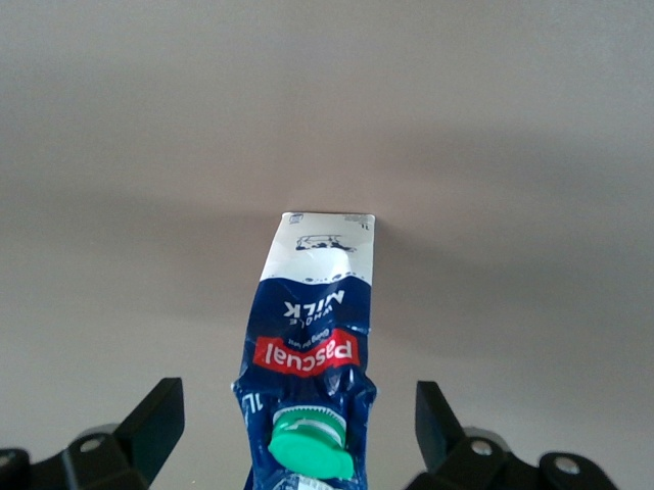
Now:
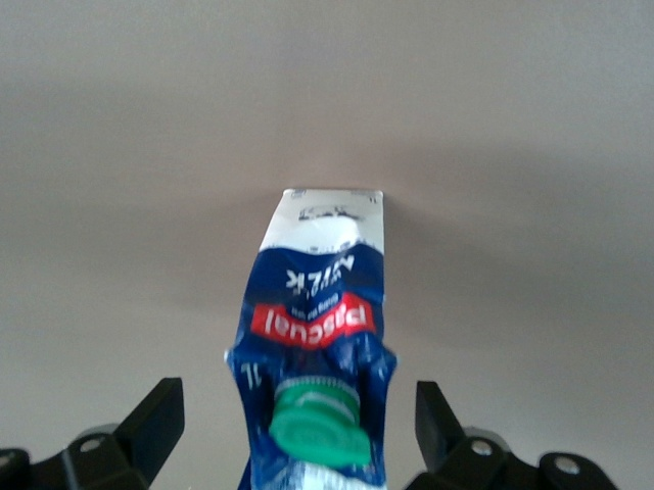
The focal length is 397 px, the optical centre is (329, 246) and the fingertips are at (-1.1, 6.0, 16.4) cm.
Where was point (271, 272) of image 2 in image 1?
[271, 302]
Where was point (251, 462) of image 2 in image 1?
[253, 474]
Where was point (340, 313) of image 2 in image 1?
[330, 347]
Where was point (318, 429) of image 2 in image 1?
[309, 449]
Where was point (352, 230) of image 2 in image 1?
[343, 262]
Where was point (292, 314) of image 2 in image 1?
[289, 345]
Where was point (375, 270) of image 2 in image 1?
[362, 302]
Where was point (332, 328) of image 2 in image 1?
[323, 359]
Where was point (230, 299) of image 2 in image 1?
[232, 311]
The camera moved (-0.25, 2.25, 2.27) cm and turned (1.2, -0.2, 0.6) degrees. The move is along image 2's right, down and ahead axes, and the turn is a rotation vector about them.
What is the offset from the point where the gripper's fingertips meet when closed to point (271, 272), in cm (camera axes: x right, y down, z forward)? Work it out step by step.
In image 1: (271, 302)
Lens distortion: small
Without the rotation = (271, 302) rotated by (-1.2, 0.2, -0.6) degrees = (273, 311)
Parallax in y = 311 - 272 = 39 px
Pixels from centre = 311 - 246 = 65 px
Depth = (focal length × move down - pixels from centre × move ahead) / parallax = (397 × 2.25 - 65 × 2.27) / 39 = (893.25 - 147.55) / 39 = 745.7 / 39 = 19.1 cm
Right of the camera = (x - centre x) × depth / focal length = (271 - 329) × 19.1 / 397 = -2.8 cm
Down from the camera = (y - centre y) × depth / focal length = (272 - 246) × 19.1 / 397 = 1.3 cm
From the fingertips = (right, down, depth) - fingertips = (-2.8, 1.3, 19.1) - (-1.1, 6.0, 16.4) = (-1.7, -4.7, 2.7) cm
Is that point where the fingertips would close? no
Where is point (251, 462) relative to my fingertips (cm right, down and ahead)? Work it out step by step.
In image 1: (253, 474)
Lens distortion: small
Without the rotation = (253, 474) rotated by (-1.2, 0.2, -0.6) degrees = (256, 486)
Parallax in y = 486 - 462 = 24 px
Pixels from centre = 486 - 246 = 240 px
Depth = (focal length × move down - pixels from centre × move ahead) / parallax = (397 × 2.25 - 240 × 2.27) / 24 = (893.25 - 544.8) / 24 = 348.45 / 24 = 14.5 cm
Right of the camera = (x - centre x) × depth / focal length = (251 - 329) × 14.5 / 397 = -2.8 cm
Down from the camera = (y - centre y) × depth / focal length = (462 - 246) × 14.5 / 397 = 7.9 cm
From the fingertips = (right, down, depth) - fingertips = (-2.8, 7.9, 14.5) - (-1.1, 6.0, 16.4) = (-1.7, 1.9, -1.9) cm
Is that point where the fingertips would close? maybe
